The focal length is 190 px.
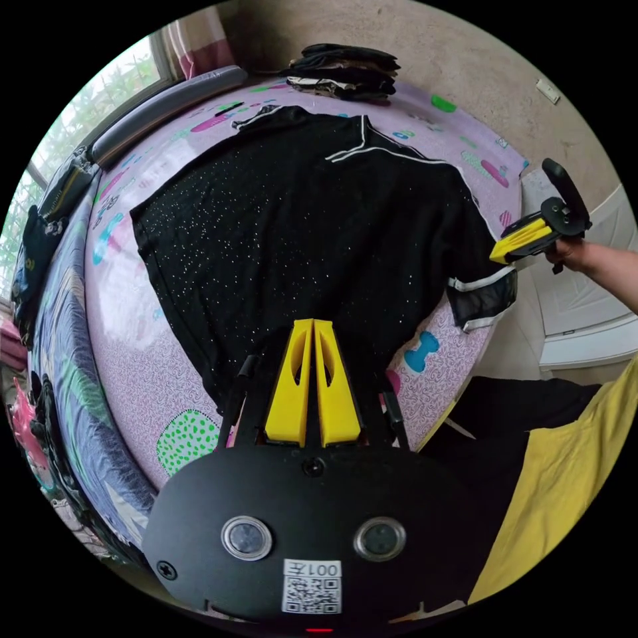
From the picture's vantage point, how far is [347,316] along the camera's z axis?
0.221 meters

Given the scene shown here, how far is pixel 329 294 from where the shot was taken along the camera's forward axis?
0.736 feet

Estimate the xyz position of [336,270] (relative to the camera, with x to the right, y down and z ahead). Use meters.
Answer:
(0.019, -0.067, 0.231)

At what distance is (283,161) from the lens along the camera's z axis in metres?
0.275

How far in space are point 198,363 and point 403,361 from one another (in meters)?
0.259

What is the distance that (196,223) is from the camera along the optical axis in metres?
0.250

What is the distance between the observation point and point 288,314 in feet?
0.723

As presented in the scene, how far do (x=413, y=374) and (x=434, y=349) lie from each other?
45mm

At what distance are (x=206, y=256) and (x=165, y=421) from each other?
0.251m

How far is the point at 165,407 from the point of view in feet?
0.645

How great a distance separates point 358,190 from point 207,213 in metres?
0.258

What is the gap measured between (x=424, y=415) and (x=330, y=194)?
34.7cm

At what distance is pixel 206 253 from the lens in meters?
0.240

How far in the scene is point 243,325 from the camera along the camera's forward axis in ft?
0.717

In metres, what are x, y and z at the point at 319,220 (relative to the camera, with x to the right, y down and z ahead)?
(-0.004, -0.149, 0.247)

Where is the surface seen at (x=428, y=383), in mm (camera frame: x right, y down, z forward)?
(136, 75, 209)

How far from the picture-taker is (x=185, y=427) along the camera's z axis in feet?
0.631

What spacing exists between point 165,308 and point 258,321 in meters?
0.159
